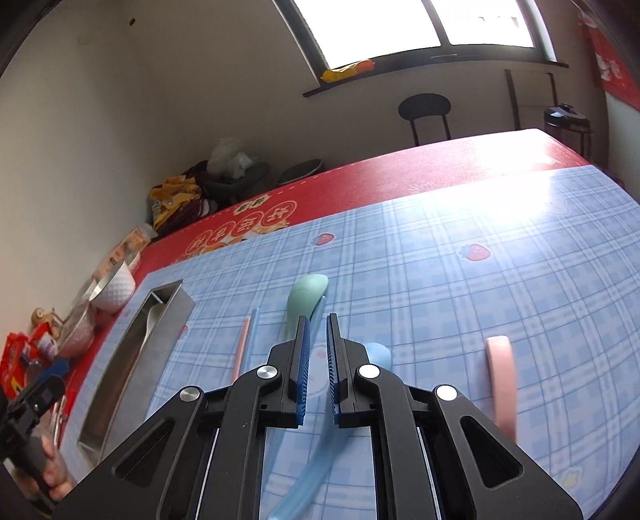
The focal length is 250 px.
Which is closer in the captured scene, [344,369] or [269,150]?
[344,369]

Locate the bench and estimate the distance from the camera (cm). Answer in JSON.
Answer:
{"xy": [480, 288], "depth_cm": 16.4}

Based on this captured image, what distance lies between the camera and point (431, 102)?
31.37 inches

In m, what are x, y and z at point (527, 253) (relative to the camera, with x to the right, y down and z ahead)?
(0.188, -0.011, 0.160)

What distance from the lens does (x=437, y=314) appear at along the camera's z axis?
0.548 ft

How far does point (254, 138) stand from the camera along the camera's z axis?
1.117 metres

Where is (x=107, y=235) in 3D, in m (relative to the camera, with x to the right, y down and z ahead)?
(-0.848, -0.124, 0.734)

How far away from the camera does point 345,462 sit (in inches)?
4.50

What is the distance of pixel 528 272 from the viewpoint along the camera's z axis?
5.84 inches

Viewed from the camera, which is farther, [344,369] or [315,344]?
[315,344]

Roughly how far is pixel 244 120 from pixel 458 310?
49.98 inches

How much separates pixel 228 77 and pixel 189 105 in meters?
0.275

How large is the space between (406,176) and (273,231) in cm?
22.7

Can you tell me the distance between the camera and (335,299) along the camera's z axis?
223 millimetres

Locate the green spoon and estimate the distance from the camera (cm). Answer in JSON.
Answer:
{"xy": [305, 296], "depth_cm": 22.0}

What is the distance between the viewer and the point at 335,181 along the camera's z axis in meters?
0.442

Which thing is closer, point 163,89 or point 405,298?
point 405,298

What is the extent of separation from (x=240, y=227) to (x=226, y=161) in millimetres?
731

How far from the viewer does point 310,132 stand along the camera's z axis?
1.068m
